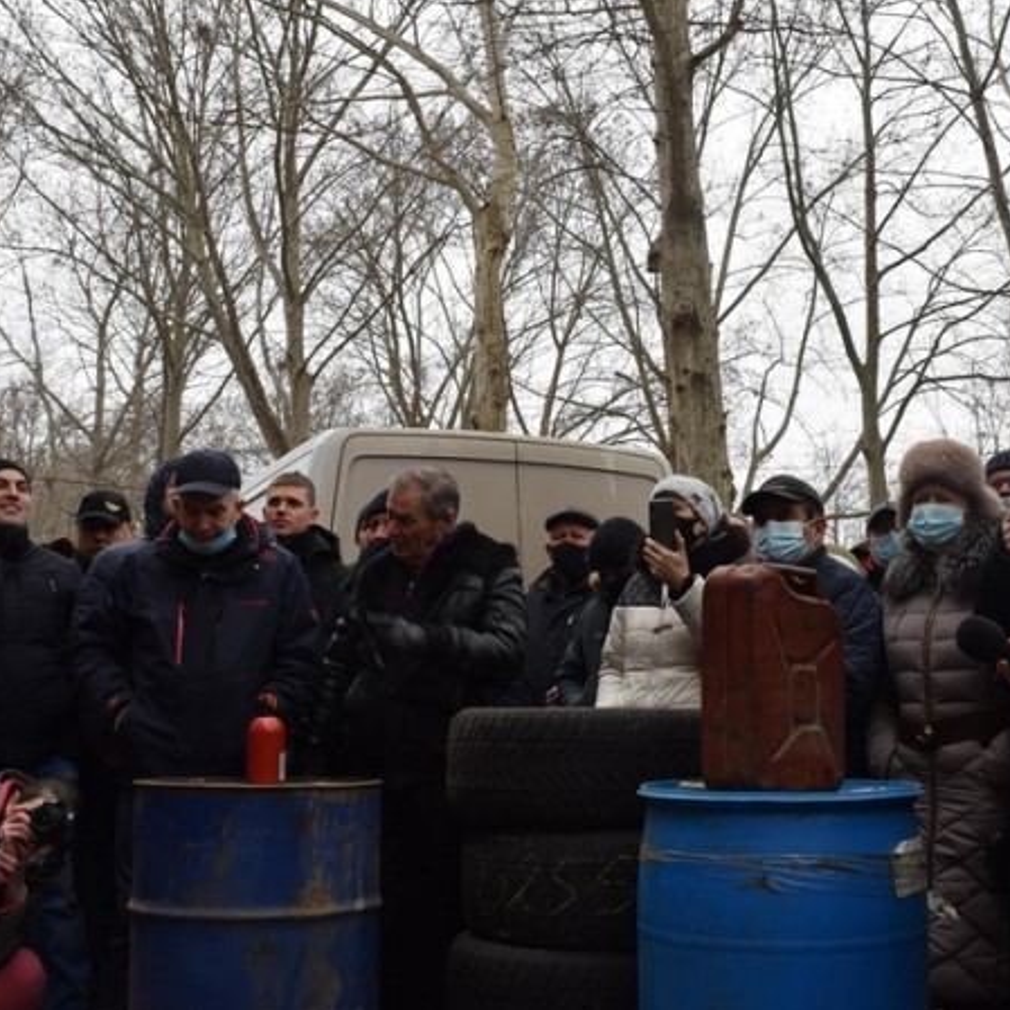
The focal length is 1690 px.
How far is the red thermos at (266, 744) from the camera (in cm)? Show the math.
Edge pixels: (266, 693), (266, 785)
Real size across the view ≈ 28.8 cm
Size in the image = 785 − 693 = 92 px
Depth = focal length × real size / size in the image = 1690 × 28.8 / 92 = 529.0 cm
